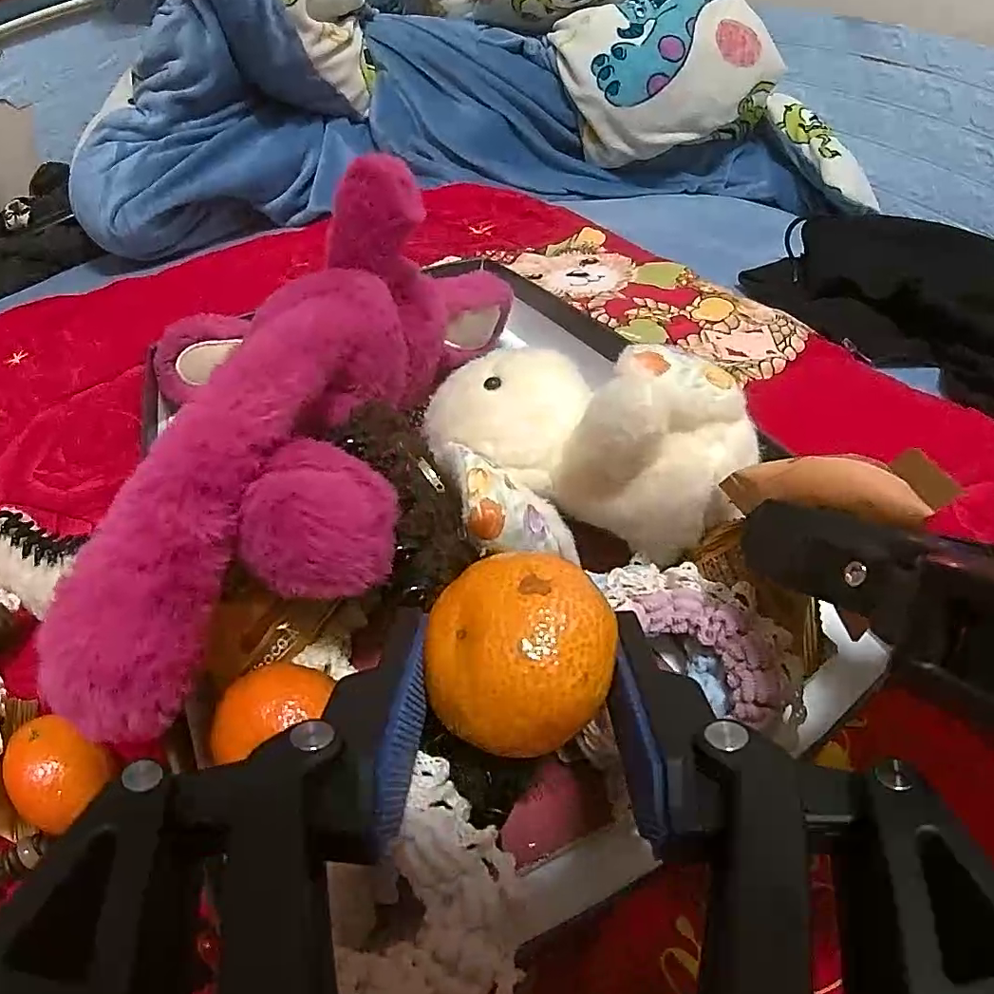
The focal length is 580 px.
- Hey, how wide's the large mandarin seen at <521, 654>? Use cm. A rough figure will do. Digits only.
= 4
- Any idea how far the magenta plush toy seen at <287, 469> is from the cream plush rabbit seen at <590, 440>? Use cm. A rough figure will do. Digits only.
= 8
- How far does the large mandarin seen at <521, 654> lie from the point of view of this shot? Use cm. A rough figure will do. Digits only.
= 10
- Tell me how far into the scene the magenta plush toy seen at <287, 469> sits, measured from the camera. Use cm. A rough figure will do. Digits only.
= 13
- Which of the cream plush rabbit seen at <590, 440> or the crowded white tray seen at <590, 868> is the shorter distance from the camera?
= crowded white tray
